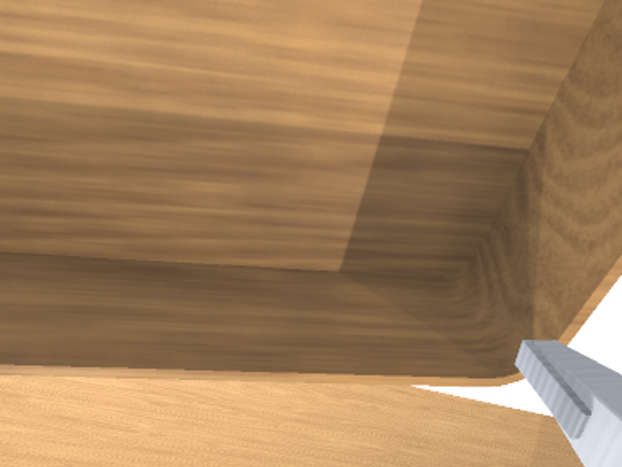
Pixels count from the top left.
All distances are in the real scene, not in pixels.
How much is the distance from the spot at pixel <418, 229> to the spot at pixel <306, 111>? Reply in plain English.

That's roughly 0.093 m.

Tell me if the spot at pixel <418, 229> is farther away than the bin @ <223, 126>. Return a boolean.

True

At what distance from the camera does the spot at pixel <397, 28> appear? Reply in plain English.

I'd estimate 0.217 m.

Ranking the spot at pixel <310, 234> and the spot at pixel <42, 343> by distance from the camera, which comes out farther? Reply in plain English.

It would be the spot at pixel <310, 234>.

